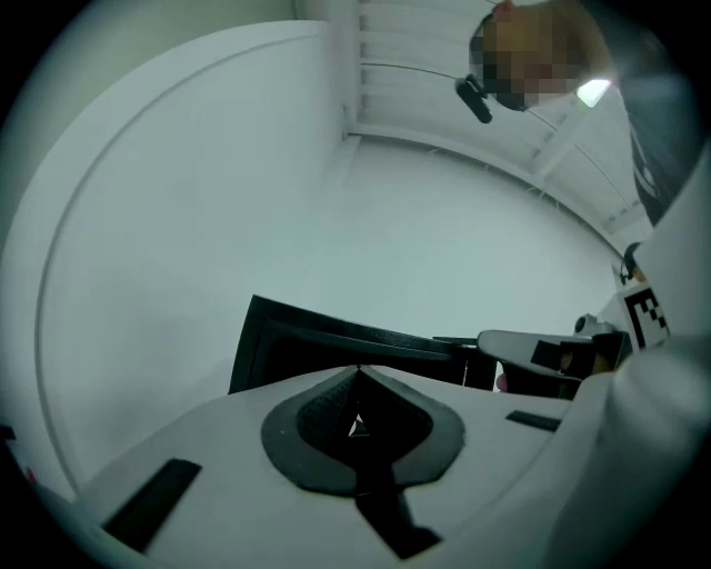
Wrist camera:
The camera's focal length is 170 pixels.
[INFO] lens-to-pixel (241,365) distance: 150 millimetres
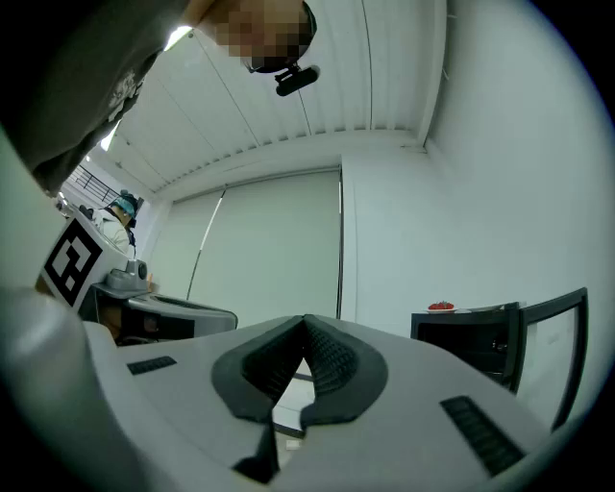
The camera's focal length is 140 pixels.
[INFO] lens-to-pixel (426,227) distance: 966 millimetres
